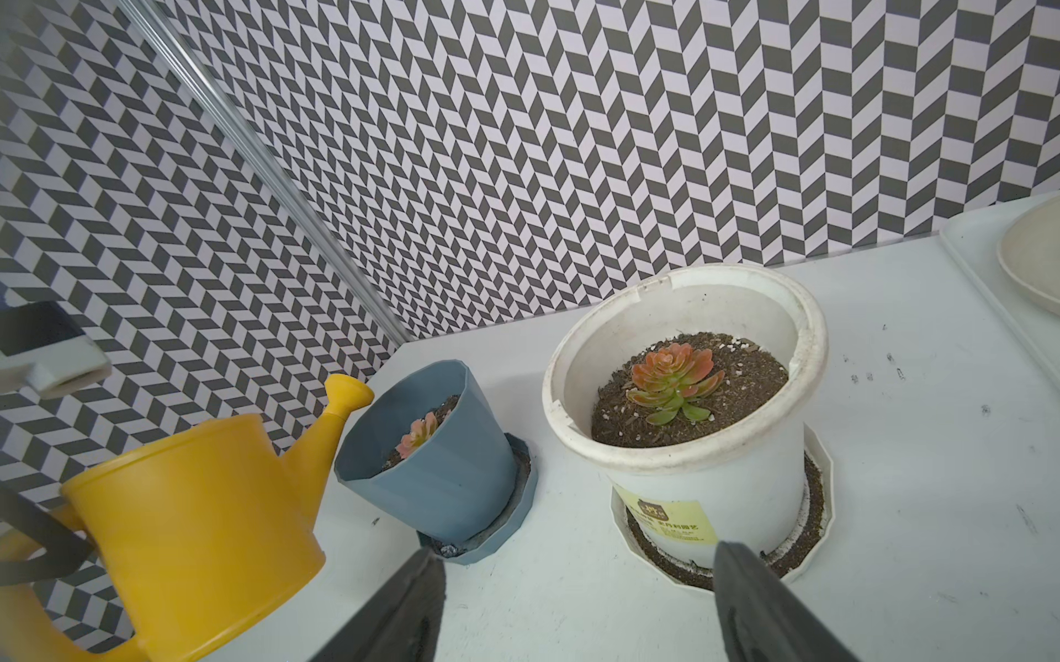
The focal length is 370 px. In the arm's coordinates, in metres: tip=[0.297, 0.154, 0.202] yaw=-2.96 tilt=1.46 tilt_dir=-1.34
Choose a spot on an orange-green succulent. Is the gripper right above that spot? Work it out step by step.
Orange-green succulent: at (674, 380)
Spot straight below the gripper: below the picture
Offset right in the picture ≈ 0.048 m
Offset up in the picture ≈ 0.139 m
Picture right, in the arm's axes = (cos(yaw), sin(yaw)) = (cos(-2.96), sin(-2.96)) = (-0.984, -0.181)
Picture up, in the arm's axes = (-sin(yaw), cos(yaw)) = (0.181, -0.984)
Move = offset right × picture right + offset up × picture up = 0.048 × (-0.984, -0.181) + 0.139 × (0.181, -0.984) = (-0.022, -0.145) m
Goal = tip + move = (0.297, 0.154) + (-0.022, -0.145) = (0.275, 0.009) m
Length of the move = √((-0.022)² + (-0.145)²) = 0.147 m
Lined up (within 0.02 m)? 0.147 ≥ 0.02, so no
